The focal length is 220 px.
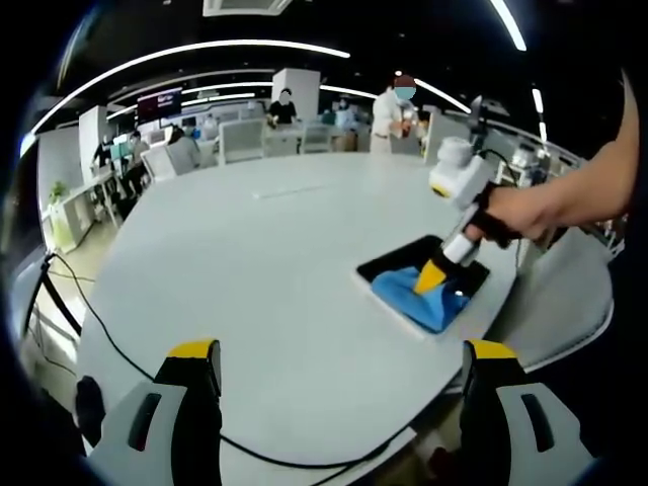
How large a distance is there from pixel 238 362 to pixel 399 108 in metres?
1.962

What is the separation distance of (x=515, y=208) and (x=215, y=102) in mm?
5478

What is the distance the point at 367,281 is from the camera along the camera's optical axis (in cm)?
30.7

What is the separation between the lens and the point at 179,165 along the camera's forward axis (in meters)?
1.544

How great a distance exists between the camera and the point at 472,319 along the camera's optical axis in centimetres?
25.1

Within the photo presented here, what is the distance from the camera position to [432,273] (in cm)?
24.6

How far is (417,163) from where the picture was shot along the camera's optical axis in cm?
131.5

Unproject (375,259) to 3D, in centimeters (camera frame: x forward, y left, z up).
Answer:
(35.3, -6.6, -2.1)

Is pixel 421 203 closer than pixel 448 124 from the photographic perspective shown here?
Yes

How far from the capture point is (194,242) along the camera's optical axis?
370 mm

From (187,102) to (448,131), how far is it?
5.152 metres

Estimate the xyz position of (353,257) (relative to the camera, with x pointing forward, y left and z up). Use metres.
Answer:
(0.364, -0.031, -0.018)

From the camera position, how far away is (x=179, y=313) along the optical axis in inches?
8.96

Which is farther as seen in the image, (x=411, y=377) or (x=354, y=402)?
(x=411, y=377)

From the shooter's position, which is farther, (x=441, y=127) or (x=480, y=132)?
(x=480, y=132)

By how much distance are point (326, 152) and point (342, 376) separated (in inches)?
133.20

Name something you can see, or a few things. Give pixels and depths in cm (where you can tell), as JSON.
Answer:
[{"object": "dark rectangular mirror", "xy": [409, 259]}, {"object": "blue cleaning cloth", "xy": [413, 297], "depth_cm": 25.6}, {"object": "black cable", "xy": [122, 354]}, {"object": "white table", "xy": [263, 263], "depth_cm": 33.3}]

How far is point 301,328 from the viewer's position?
238mm
